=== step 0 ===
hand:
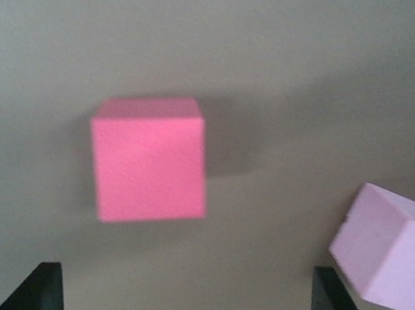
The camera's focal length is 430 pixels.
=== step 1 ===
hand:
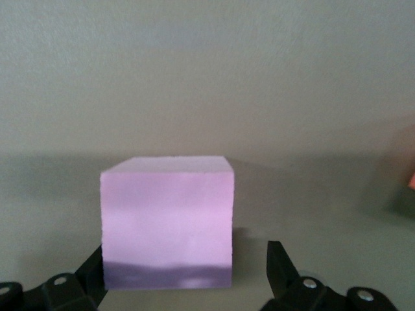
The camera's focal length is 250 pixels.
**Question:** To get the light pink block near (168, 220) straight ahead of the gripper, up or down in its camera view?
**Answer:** up

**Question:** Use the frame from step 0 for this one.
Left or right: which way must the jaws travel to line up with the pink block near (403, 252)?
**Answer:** right

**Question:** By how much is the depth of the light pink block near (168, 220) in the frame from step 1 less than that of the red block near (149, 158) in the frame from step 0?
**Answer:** 11.4 cm

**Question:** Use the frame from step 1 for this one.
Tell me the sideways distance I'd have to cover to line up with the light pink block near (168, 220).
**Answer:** left: 0.9 cm

